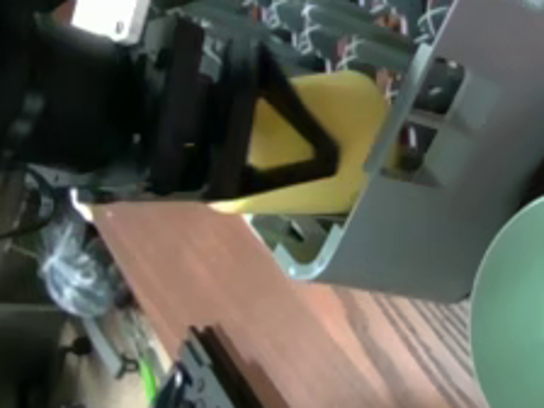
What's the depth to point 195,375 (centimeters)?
62.0 centimeters

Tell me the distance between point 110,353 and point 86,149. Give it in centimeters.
242.3 centimeters

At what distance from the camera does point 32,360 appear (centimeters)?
298.4 centimeters

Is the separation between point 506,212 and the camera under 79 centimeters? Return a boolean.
true

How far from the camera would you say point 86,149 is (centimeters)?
30.6 centimeters

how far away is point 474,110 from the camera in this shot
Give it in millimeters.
360 millimeters

